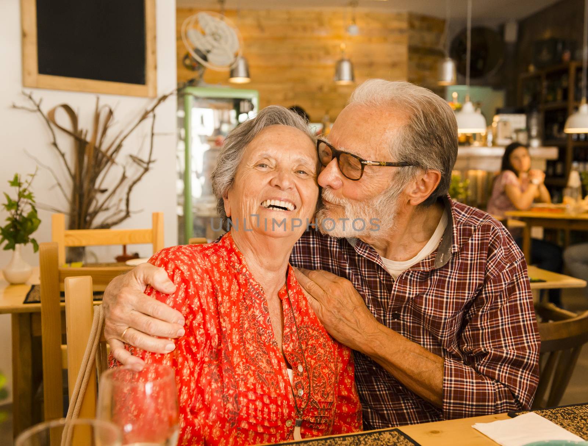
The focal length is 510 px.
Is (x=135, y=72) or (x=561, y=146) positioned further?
(x=561, y=146)

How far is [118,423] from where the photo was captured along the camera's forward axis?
0.65 meters

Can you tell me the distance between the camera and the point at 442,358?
4.67 feet

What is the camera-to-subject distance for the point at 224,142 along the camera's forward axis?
1.52 meters

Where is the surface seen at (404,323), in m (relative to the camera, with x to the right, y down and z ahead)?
(0.34, 0.31, 1.56)

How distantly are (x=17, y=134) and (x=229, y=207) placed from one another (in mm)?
2405

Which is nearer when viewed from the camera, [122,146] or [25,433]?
[25,433]

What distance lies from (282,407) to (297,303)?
0.30 m

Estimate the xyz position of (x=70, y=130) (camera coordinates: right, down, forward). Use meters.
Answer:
(-1.49, -0.62, 3.37)

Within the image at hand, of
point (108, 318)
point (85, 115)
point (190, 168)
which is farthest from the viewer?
point (190, 168)

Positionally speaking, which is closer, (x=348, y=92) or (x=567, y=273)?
(x=567, y=273)

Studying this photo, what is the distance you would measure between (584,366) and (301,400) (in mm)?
3228

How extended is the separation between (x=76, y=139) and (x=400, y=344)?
272 cm

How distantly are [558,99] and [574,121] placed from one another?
2.47 metres

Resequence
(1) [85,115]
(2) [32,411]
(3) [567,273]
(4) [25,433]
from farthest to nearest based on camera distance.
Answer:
(3) [567,273] → (1) [85,115] → (2) [32,411] → (4) [25,433]

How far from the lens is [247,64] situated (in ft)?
20.1

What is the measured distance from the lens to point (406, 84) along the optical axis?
1617 mm

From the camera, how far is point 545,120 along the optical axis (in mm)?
8570

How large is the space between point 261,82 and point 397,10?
241cm

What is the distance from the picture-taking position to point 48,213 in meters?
3.36

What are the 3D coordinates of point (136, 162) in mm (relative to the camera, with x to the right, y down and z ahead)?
(-1122, -429, 3604)

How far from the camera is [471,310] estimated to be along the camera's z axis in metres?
1.50

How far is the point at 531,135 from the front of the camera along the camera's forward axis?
8461 mm
